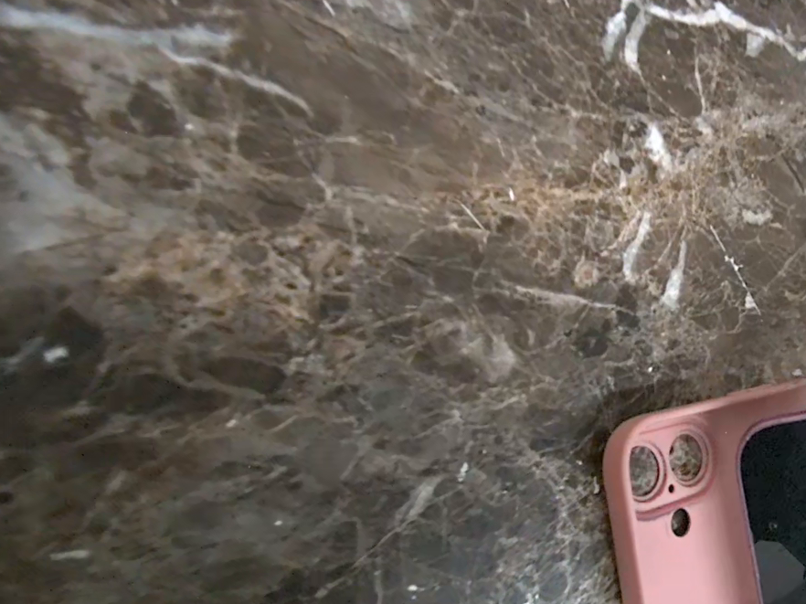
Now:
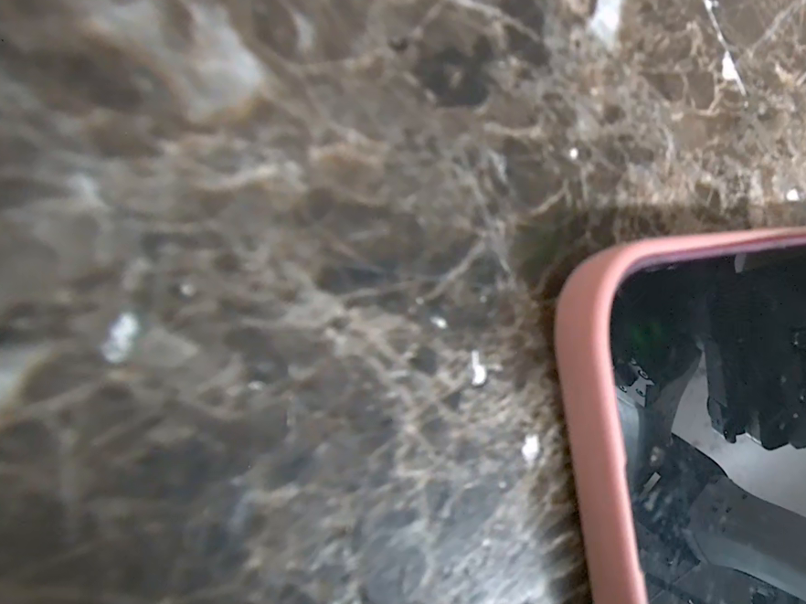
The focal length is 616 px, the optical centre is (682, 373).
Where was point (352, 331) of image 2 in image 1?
[542, 467]
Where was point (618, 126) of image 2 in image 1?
[676, 350]
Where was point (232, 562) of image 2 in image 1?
[492, 568]
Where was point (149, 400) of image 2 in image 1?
[470, 497]
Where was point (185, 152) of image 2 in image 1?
[487, 395]
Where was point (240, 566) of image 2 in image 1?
[495, 570]
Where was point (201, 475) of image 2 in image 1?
[484, 529]
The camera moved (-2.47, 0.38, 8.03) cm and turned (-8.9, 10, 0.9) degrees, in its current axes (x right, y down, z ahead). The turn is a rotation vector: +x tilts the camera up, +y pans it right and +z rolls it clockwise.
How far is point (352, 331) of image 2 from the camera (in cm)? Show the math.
Same point in image 1: (542, 467)
Lens distortion: small
Corrected for the turn = (542, 467) rotated by (8.9, -10, -0.9) degrees = (426, 376)
Parallax in x = 426 - 352 = 74 px
Pixels from centre = 426 - 682 = -256 px
Depth = (focal length * move right - pixels from centre * move ahead) / parallax = (616 * (-2.47) - (-256) * 8.03) / 74 = (-1521.52 - (-2055.68)) / 74 = 534.16 / 74 = 7.2 cm
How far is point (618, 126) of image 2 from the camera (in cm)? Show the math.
Same point in image 1: (676, 350)
Lens distortion: small, but non-square pixels can throw off triangulation
Depth: about 10.7 cm
